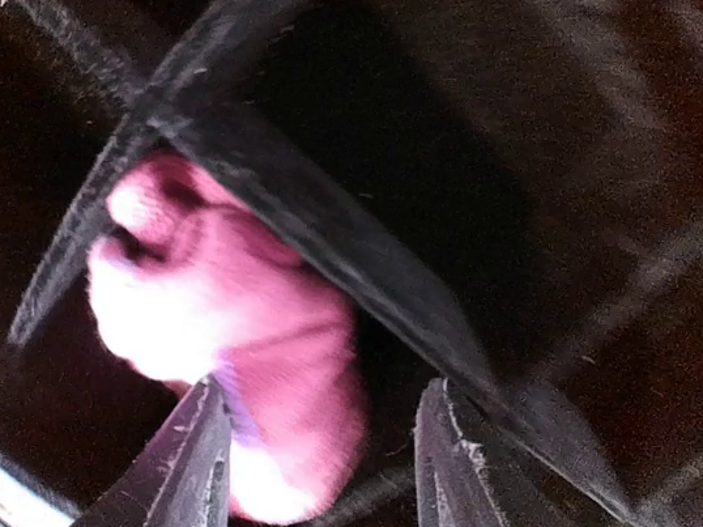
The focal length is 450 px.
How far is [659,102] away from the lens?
0.110 meters

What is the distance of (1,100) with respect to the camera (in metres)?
0.105

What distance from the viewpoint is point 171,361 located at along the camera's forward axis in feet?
0.274

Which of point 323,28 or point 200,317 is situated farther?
point 323,28

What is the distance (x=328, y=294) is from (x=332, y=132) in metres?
0.050

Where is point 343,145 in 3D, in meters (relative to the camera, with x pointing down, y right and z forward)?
(-0.031, -0.002, 0.117)

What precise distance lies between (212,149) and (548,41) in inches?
3.85

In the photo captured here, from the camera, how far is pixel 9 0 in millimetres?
92

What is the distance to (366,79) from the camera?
0.110 m

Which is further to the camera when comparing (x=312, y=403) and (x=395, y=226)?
(x=395, y=226)

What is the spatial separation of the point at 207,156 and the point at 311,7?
6.3 cm

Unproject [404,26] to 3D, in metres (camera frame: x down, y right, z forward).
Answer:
(-0.061, 0.014, 0.104)

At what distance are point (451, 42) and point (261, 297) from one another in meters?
0.082

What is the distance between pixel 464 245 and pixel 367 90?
0.171 ft

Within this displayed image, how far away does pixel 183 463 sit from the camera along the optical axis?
5.4cm

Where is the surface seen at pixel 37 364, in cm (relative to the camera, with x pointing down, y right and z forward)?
(2.5, -7.5, 8.8)

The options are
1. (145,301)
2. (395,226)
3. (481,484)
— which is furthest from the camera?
(395,226)

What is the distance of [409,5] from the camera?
102mm

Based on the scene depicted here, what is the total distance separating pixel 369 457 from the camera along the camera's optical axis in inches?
4.15

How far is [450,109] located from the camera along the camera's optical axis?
11.4 cm

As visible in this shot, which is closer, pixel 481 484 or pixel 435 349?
pixel 481 484

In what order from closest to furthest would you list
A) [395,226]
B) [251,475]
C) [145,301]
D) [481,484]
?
1. [481,484]
2. [145,301]
3. [251,475]
4. [395,226]

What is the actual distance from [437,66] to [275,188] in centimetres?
6.6
